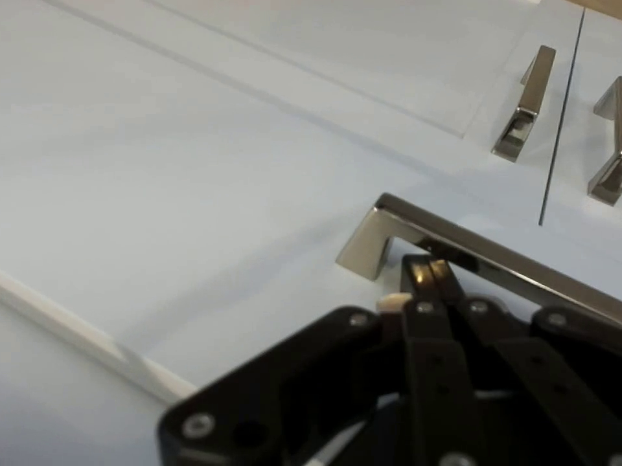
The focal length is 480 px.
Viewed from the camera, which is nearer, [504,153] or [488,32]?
[504,153]

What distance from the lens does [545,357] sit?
0.095 m

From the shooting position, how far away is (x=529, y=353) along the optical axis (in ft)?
0.320

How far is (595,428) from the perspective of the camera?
0.241 ft

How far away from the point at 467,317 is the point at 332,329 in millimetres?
36

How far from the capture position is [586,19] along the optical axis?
0.642 m

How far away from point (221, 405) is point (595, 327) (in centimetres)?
9.0

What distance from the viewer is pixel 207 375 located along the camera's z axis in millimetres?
181

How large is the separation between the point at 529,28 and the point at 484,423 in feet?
1.975

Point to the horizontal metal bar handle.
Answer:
[504, 263]

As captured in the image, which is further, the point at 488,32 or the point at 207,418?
the point at 488,32

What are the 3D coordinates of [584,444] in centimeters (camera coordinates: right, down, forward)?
(4.2, 3.3, 7.1)

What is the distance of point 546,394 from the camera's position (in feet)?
0.279

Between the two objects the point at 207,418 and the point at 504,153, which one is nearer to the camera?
the point at 207,418

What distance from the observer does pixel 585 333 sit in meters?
0.110

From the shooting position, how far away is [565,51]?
1.734 ft

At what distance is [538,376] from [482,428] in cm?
2.3

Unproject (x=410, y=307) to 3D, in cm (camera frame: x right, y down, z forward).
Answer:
(2.7, 2.0, 12.6)
